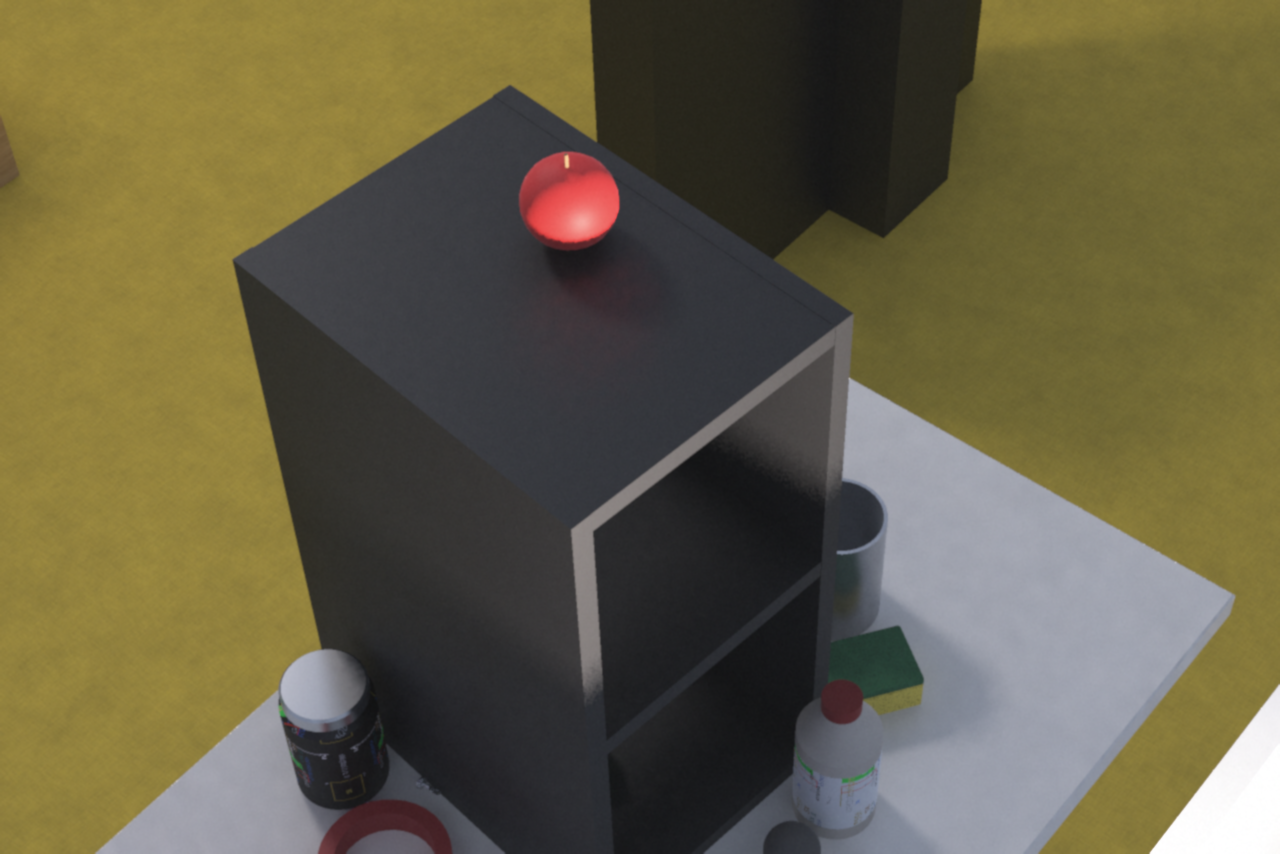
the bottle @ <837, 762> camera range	1.57 m.
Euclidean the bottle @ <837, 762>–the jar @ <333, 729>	0.37 m.
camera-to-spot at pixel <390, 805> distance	1.65 m.
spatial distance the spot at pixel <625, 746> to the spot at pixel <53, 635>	1.18 m.
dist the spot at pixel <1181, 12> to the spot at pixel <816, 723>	2.12 m.
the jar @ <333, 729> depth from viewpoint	1.59 m.
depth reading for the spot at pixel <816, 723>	1.58 m.
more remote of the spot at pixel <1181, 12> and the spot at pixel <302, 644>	The spot at pixel <1181, 12>.
